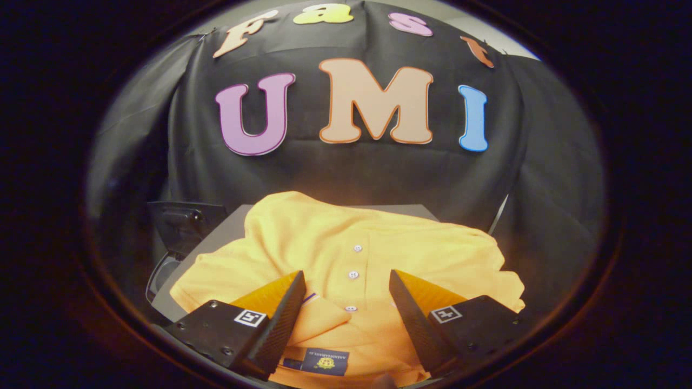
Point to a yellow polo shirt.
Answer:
[346, 248]

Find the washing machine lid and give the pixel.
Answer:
[184,224]

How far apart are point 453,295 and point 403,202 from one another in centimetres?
52.6

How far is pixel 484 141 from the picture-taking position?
488 millimetres

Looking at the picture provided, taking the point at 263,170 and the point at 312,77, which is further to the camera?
the point at 263,170

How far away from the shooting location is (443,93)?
40.9cm

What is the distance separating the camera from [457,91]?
15.86 inches

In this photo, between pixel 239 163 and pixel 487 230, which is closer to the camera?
pixel 239 163

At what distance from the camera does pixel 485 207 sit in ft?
1.999

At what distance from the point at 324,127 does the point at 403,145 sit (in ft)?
0.791

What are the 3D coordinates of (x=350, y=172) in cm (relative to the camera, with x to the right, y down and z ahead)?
(0.0, -10.3, 53.4)

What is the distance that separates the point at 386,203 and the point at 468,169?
1.139 feet

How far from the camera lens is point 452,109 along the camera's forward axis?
0.436 meters

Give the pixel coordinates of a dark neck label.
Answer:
[324, 360]

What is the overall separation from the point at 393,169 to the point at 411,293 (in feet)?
1.594

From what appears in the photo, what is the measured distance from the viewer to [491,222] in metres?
0.649

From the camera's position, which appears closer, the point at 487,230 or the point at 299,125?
the point at 299,125

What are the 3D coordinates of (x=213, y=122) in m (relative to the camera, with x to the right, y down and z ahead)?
(-0.476, -0.313, 0.412)

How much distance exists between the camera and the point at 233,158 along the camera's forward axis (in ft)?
1.595

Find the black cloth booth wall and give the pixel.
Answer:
(134, 162)

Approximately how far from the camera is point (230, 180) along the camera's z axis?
0.521 meters
